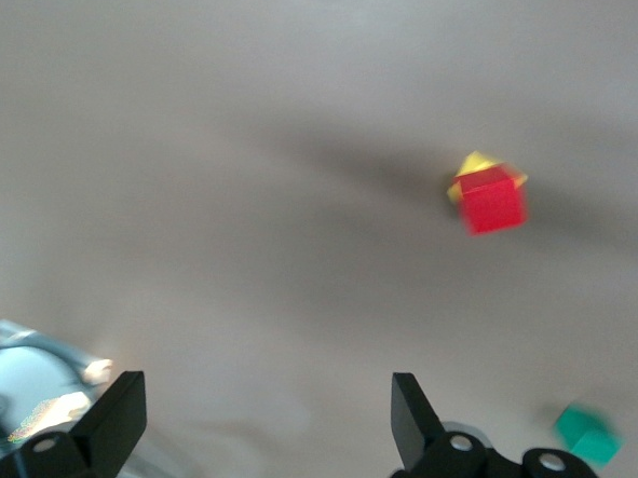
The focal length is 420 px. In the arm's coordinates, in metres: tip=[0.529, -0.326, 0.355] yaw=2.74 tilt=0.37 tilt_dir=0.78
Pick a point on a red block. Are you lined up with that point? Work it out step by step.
Red block: at (492, 203)
Spot straight below the gripper: (330, 149)
Gap right in the picture ≈ 0.159 m
Gap up in the picture ≈ -0.024 m
Picture right, in the arm's axes = (cos(yaw), sin(yaw)) = (cos(2.74), sin(2.74)) = (-0.920, 0.391)
Picture up, in the arm's axes = (-sin(yaw), cos(yaw)) = (-0.391, -0.920)
Move = gap right × picture right + gap up × picture up = 0.159 × (-0.920, 0.391) + (-0.024) × (-0.391, -0.920) = (-0.137, 0.084) m
Target = tip + move = (0.529, -0.326) + (-0.137, 0.084) = (0.392, -0.242) m
Length of the move = √((-0.137)² + 0.084²) = 0.161 m
Lined up (within 0.02 m)? 0.161 ≥ 0.02, so no
